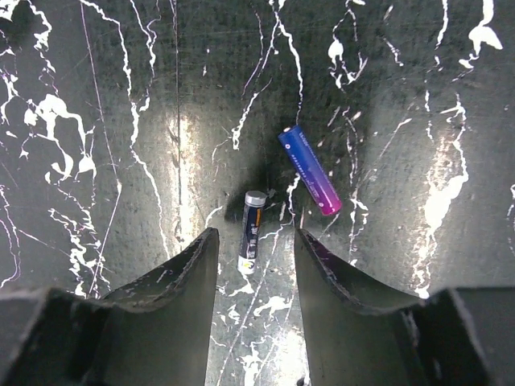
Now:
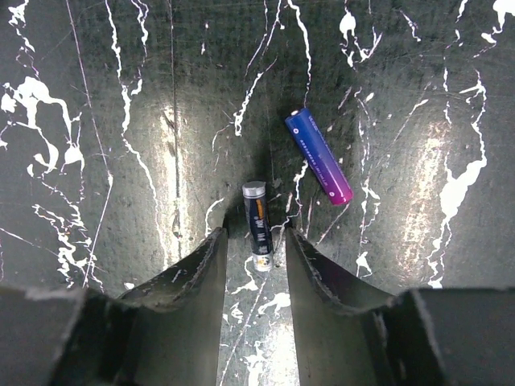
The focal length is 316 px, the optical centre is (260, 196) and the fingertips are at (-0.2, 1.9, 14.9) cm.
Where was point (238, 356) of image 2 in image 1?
[235, 356]
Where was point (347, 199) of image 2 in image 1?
[336, 209]
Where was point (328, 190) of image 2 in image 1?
[318, 200]
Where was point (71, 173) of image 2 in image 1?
[84, 180]
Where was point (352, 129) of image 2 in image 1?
[340, 144]
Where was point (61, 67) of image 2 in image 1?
[78, 86]
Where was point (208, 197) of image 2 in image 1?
[207, 205]
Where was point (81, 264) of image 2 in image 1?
[91, 265]
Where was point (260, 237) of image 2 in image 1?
[252, 243]
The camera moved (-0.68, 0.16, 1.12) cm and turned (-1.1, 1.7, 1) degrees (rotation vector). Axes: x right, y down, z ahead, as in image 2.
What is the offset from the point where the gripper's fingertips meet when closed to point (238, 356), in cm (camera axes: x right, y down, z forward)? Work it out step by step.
Same point in image 1: (235, 356)
Lens distortion: small
With the camera's turn undone = (235, 356) rotated by (1.1, -1.7, -1) degrees = (229, 349)
Parallax in x = 229 - 238 = -9 px, too small to triangulate
Depth by eye ≈ 18.4 cm
Right of the camera = (x - centre x) · depth / focal length = (238 - 260) · 18.4 / 316 = -1.3 cm
Down from the camera = (y - centre y) · depth / focal length = (356 - 196) · 18.4 / 316 = 9.3 cm
Offset = (right, down, depth) - fingertips = (-1.3, 9.3, 18.4) - (-0.2, 1.9, 14.9) = (-1.1, 7.4, 3.5) cm
Is that point where the fingertips would close? no
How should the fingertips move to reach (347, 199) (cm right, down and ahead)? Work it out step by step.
Same point in image 1: (336, 209)
Lens distortion: small
With the camera's turn undone = (336, 209) rotated by (1.1, -1.7, -1) degrees = (326, 202)
Parallax in x = 326 - 347 = -21 px
Pixels from centre = 326 - 260 = 66 px
Depth = (focal length · move right - pixels from centre · move ahead) / parallax = (316 · (-0.68) - 66 · 1.12) / (-21) = (-214.88 - 73.92) / (-21) = -288.8 / (-21) = 13.8 cm
Right of the camera = (x - centre x) · depth / focal length = (347 - 260) · 13.8 / 316 = 3.8 cm
Down from the camera = (y - centre y) · depth / focal length = (199 - 196) · 13.8 / 316 = 0.1 cm
Offset = (right, down, depth) - fingertips = (3.8, 0.1, 13.8) - (-0.2, 1.9, 14.9) = (4.0, -1.8, -1.1) cm
Is that point where the fingertips would close? no
